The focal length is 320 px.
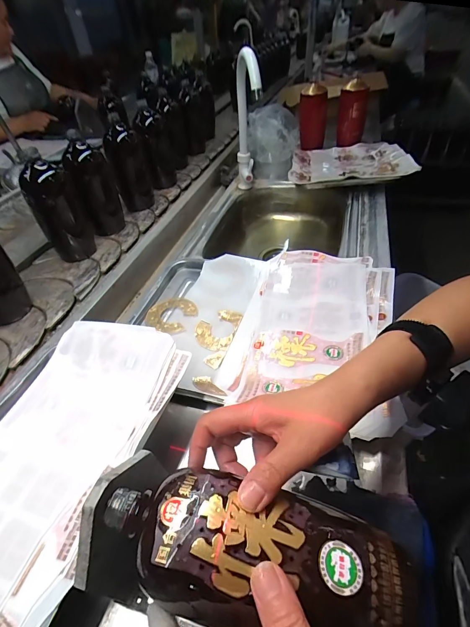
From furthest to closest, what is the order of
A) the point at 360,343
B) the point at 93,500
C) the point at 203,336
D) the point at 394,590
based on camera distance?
1. the point at 203,336
2. the point at 360,343
3. the point at 93,500
4. the point at 394,590

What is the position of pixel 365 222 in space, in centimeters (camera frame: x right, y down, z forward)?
(29.6, -20.7, 72.4)

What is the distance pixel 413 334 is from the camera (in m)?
0.299

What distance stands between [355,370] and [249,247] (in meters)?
0.715

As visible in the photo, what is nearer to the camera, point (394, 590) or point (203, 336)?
point (394, 590)

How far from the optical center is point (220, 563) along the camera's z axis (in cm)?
18.5

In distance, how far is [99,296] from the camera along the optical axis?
0.553 m

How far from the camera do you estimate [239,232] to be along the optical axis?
96.1 centimetres

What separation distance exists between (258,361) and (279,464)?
24.1cm

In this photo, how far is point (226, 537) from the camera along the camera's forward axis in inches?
7.53

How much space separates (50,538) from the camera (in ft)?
0.908

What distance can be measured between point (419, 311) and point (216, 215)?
0.590 m

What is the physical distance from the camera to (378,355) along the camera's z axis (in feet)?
0.898

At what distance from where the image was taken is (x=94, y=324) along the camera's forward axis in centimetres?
43.1

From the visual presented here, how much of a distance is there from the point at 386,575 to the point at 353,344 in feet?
0.955

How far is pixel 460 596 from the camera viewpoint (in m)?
0.271

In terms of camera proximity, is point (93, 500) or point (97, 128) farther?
point (97, 128)

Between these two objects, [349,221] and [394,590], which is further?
[349,221]

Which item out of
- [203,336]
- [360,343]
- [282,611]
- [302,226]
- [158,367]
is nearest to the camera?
[282,611]

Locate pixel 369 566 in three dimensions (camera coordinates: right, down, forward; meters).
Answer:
(0.081, 0.152, 0.192)

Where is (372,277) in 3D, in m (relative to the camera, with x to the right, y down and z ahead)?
(0.228, -0.060, 0.529)

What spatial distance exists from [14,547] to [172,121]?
979 millimetres

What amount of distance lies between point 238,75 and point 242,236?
401 mm
